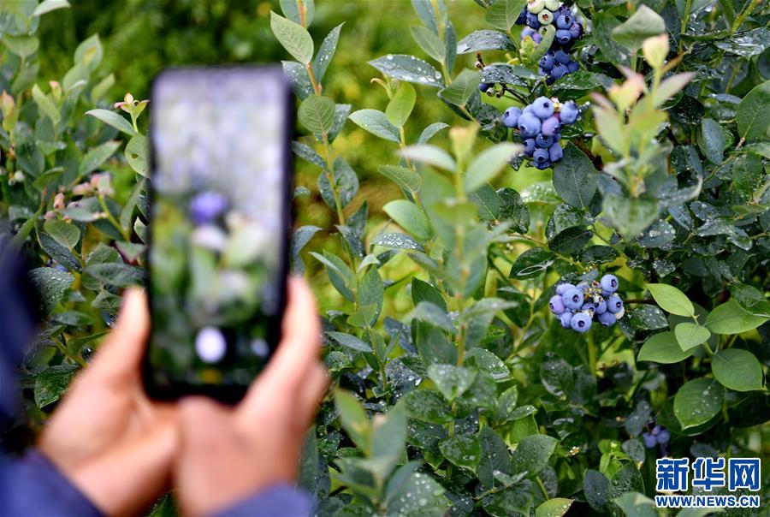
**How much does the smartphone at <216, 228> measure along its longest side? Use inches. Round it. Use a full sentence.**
Lengthwise, the smartphone at <216, 228> comes in at around 6 inches.

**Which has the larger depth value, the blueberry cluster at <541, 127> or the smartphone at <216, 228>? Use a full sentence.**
Of the blueberry cluster at <541, 127> and the smartphone at <216, 228>, the camera is farther from the blueberry cluster.

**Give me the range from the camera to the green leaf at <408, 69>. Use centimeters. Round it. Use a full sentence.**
From the lens, the green leaf at <408, 69> is about 91 centimeters away.

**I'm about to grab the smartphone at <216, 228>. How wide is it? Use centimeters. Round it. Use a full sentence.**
The width of the smartphone at <216, 228> is 7 centimeters.

